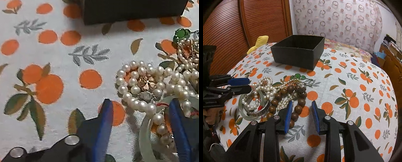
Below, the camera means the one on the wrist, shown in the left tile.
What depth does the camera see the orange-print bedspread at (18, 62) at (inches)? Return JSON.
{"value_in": 6.7}
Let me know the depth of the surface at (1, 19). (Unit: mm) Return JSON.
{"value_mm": 203}
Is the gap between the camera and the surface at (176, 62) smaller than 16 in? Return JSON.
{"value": true}
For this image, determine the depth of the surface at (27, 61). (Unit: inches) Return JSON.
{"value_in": 6.7}
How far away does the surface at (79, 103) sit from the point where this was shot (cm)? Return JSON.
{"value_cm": 15.1}
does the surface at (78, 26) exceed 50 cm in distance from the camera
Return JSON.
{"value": false}
